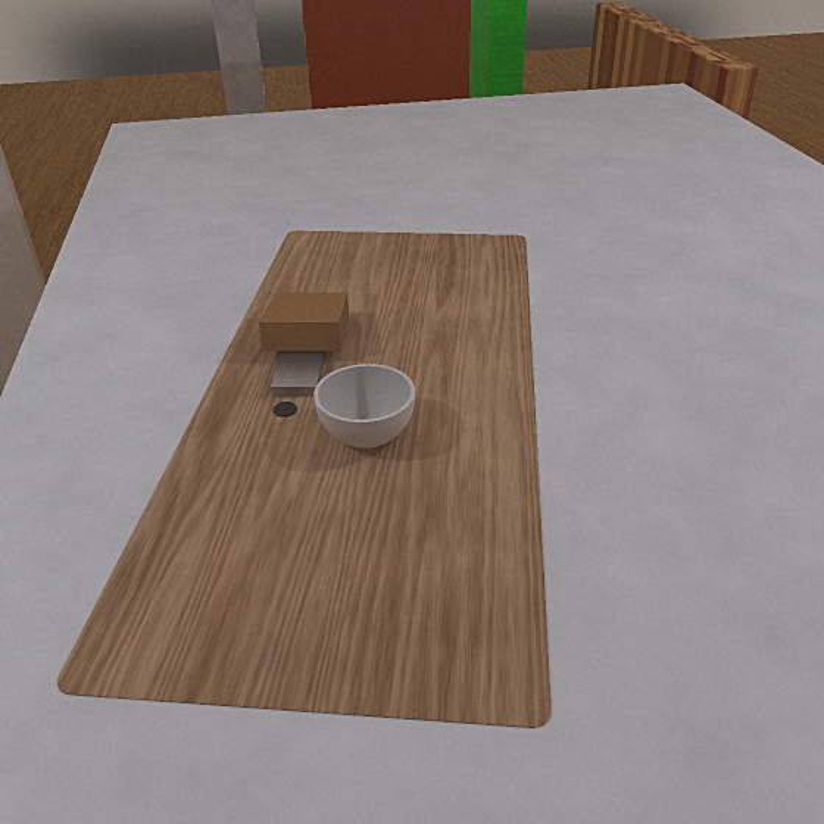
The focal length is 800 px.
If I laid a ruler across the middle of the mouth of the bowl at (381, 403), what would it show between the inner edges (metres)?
0.078 m
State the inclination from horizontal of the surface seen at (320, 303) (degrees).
9 degrees
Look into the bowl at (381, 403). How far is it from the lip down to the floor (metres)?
0.040 m
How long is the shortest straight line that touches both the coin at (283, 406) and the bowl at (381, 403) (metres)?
0.038 m
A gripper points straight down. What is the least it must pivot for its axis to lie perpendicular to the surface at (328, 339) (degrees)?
81 degrees
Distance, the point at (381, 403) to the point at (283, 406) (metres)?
0.090 m
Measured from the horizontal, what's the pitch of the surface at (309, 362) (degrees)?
0 degrees
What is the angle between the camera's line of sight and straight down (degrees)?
53 degrees
